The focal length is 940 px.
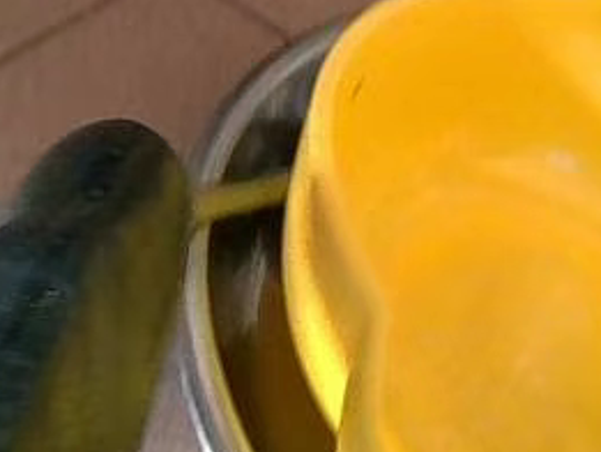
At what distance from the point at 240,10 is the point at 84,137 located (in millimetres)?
145

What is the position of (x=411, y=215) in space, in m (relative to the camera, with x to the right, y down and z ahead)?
(0.021, -0.002, 0.180)

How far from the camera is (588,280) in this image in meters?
0.181

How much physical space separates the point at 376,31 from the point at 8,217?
0.088m

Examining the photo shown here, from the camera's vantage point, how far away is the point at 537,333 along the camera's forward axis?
17.5 cm

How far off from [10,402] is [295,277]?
0.252ft

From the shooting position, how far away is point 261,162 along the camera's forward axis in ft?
0.638

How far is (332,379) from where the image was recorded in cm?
13.3

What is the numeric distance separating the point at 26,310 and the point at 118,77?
14.6 cm

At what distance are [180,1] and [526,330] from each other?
0.119m

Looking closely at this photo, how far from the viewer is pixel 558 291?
0.180m

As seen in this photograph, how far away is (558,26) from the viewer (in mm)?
179

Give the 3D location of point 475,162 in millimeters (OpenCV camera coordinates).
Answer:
(36, -13, 186)

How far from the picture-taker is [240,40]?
22.8 cm

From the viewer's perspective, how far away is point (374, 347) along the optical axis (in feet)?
0.409

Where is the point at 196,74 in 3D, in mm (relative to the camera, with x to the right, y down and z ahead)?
(-24, -35, 217)

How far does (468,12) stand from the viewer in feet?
0.561
